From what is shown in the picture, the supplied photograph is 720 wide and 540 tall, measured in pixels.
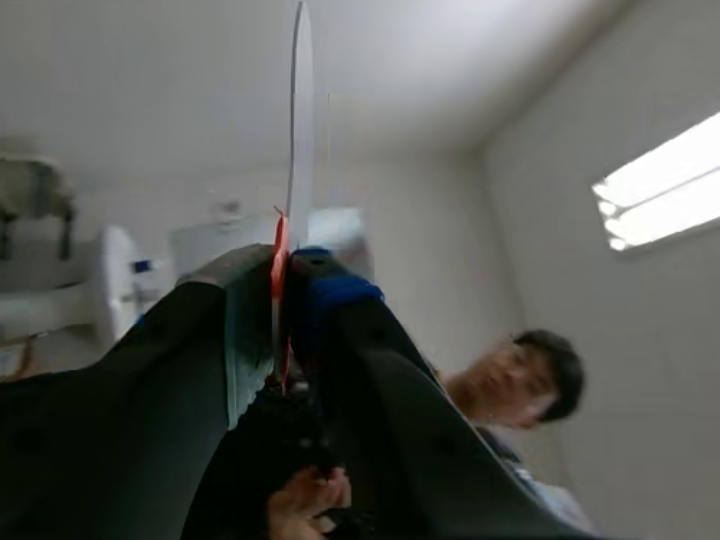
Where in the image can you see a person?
(516, 376)

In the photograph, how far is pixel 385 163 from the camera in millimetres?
2671

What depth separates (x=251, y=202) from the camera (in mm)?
2552

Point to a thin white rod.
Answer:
(301, 126)

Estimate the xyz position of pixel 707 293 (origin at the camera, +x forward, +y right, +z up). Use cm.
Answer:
(162.9, 98.9, -6.5)

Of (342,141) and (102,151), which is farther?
(342,141)

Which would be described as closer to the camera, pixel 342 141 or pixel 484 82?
pixel 484 82

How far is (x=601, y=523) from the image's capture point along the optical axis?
2.282 metres

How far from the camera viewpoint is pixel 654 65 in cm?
167.3

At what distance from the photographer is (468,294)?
264.5 cm

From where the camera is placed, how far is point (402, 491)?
64 millimetres

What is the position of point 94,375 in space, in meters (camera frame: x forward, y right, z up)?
(0.075, -0.036, -0.014)

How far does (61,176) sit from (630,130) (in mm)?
1951

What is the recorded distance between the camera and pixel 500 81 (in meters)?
2.104

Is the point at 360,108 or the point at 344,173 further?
the point at 344,173

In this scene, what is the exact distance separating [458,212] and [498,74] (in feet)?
2.570

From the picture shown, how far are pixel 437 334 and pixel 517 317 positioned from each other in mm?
403

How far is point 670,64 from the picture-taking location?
1617 millimetres

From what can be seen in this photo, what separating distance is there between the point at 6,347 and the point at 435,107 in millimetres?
1822
